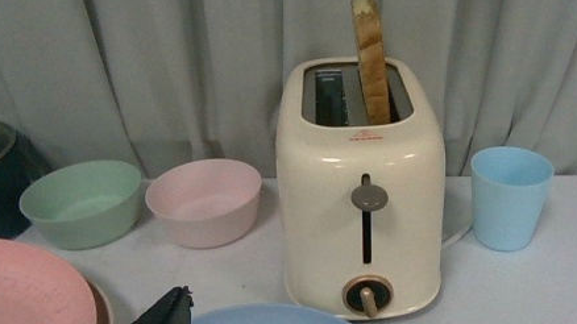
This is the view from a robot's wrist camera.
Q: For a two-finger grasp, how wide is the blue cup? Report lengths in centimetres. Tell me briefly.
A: The physical width of the blue cup comes out to 6 centimeters.
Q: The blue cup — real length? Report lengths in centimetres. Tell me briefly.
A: The physical length of the blue cup comes to roughly 10 centimeters.
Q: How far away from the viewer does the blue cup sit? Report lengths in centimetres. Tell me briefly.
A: From the viewpoint of this photo, the blue cup is 49 centimeters away.
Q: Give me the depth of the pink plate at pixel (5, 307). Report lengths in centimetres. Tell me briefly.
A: In camera coordinates, the pink plate at pixel (5, 307) has a depth of 45 centimeters.
